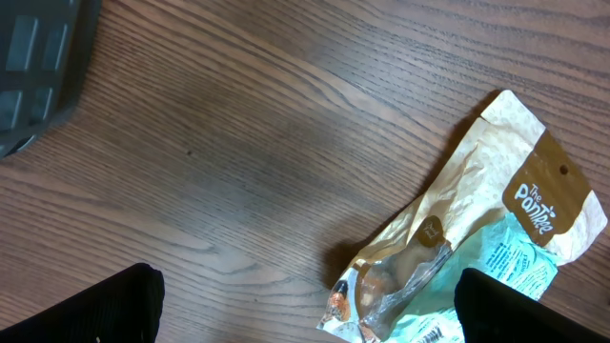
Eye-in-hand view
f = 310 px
* **the teal pack distance along gripper axis (metres):** 0.09
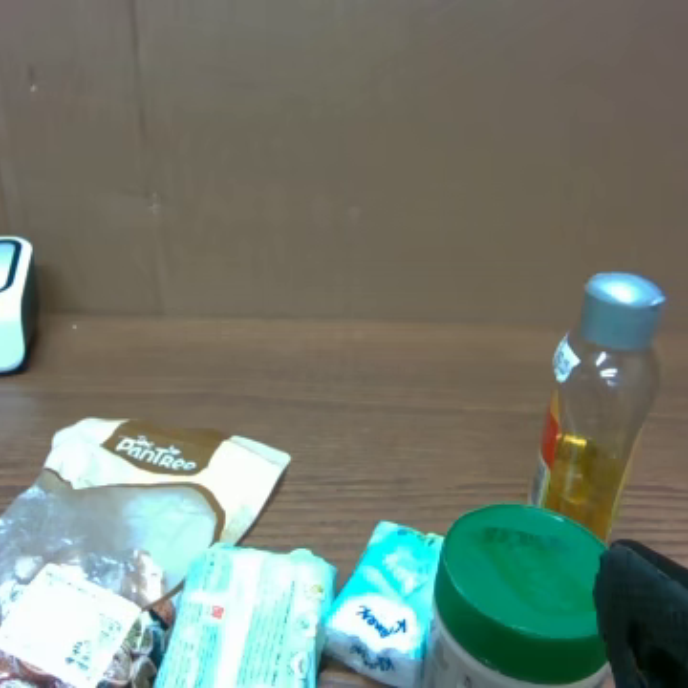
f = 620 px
* **the small packet at (x=257, y=593) distance along gripper axis (metres):** 0.14
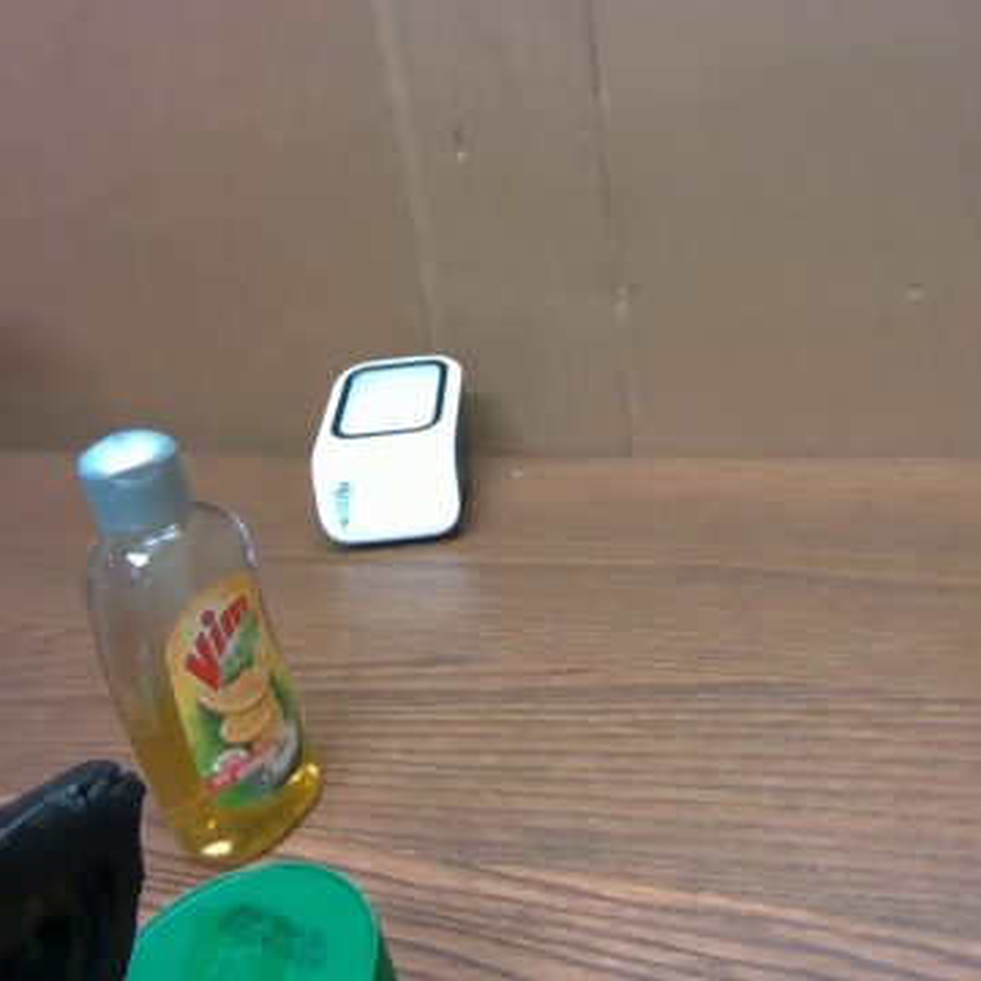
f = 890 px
* **the bottle distance along gripper axis (metres):** 0.18
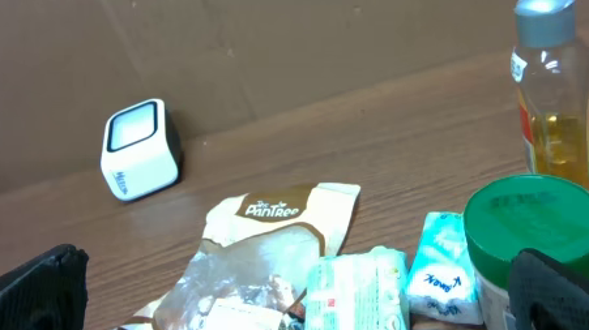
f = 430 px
* **the green-lidded jar distance along gripper axis (metres):** 0.10
